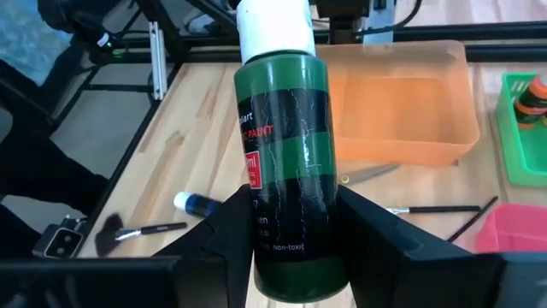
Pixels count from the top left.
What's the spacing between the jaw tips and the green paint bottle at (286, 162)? Around 2.9 cm
